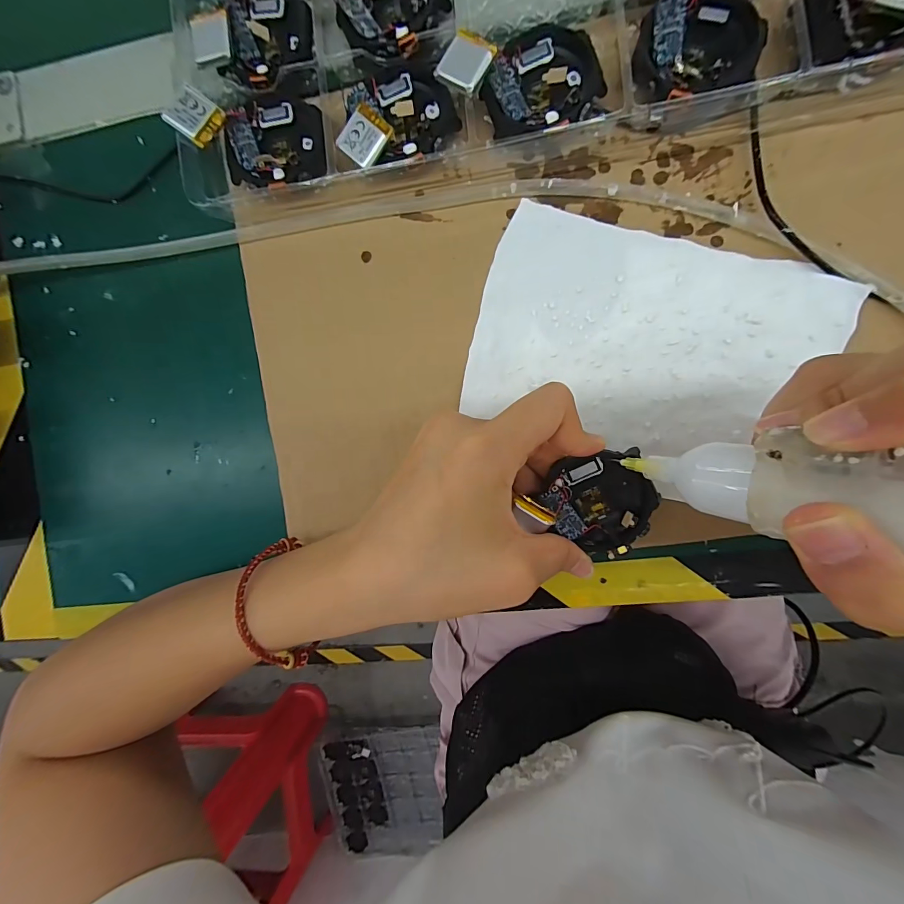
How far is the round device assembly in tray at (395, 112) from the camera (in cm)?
19.3
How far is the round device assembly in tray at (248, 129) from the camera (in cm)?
19.9
